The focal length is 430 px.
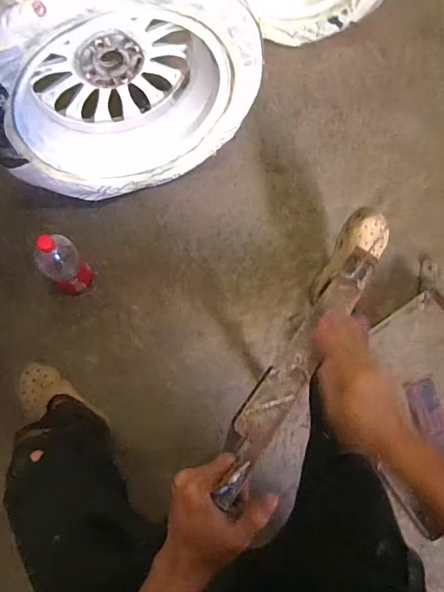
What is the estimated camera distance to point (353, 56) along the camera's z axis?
136.4 centimetres

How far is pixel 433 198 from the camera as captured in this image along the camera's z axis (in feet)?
3.976

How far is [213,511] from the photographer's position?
1.205 feet

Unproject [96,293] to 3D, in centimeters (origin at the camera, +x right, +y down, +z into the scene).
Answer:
(-32.5, -0.8, 108.7)

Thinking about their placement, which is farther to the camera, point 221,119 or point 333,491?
point 221,119

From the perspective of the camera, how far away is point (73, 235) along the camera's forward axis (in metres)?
1.119

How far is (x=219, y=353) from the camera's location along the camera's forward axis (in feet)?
3.466

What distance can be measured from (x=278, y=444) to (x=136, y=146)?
31.31 inches

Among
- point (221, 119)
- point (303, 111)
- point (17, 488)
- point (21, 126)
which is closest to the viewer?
point (17, 488)

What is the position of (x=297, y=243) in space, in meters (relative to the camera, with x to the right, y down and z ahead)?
(0.195, -0.141, 1.129)

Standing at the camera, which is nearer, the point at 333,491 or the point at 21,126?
the point at 333,491

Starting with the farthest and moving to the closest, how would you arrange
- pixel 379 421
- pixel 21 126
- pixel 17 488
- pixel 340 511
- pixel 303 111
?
pixel 303 111
pixel 21 126
pixel 340 511
pixel 17 488
pixel 379 421

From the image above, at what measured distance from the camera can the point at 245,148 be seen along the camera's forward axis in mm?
1193

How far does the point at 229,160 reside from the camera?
3.845 feet

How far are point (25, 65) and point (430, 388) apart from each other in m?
1.091

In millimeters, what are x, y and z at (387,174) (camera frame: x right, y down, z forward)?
(466, -348, 1211)

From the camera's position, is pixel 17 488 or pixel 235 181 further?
pixel 235 181

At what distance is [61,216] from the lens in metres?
1.128

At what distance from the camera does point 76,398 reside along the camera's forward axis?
940 millimetres

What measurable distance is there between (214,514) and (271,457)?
65.6 centimetres

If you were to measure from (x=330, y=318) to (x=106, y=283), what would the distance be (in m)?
0.741

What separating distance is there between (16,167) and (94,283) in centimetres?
34.5

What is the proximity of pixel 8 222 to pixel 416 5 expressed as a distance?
1503 millimetres
